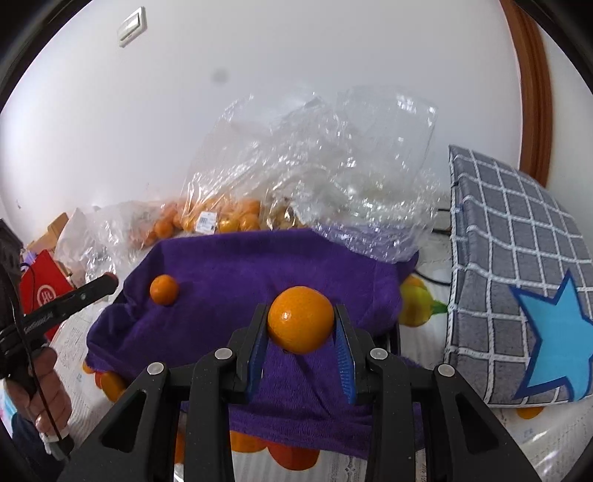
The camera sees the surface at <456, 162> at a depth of 0.239 m.
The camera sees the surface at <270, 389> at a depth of 0.156 m.
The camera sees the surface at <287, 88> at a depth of 0.318 m.
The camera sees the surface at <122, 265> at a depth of 0.327 m.
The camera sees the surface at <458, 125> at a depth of 0.299 m.
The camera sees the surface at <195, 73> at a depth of 0.301 m.
